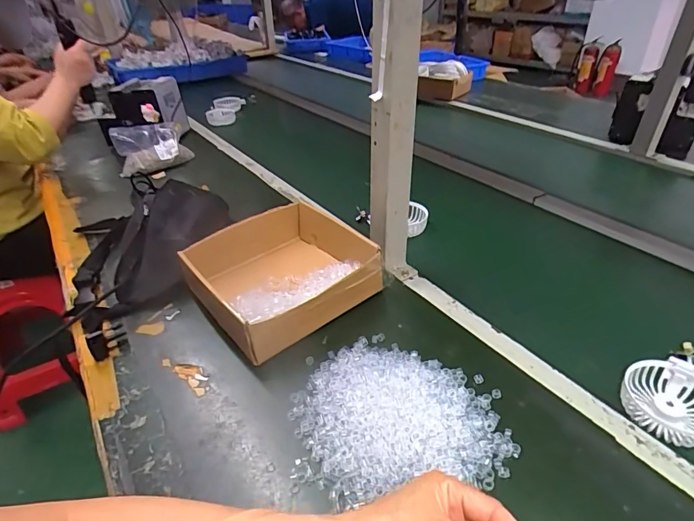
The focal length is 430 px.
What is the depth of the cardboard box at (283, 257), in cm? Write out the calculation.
Opposite edges: (220, 327), (366, 237)
Actual span ~ 23.5 cm
Apparent span = sqrt((366 - 220)**2 + (327 - 237)**2) = 172 px
Depth = focal length * actual span / apparent span = 430 * 23.5 / 172 = 58.8 cm
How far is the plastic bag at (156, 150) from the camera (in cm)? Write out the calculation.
Opposite edges: (119, 175), (194, 155)
Actual span ~ 17.9 cm
Apparent span = sqrt((194 - 119)**2 + (175 - 155)**2) = 78 px
Depth = focal length * actual span / apparent span = 430 * 17.9 / 78 = 98.7 cm
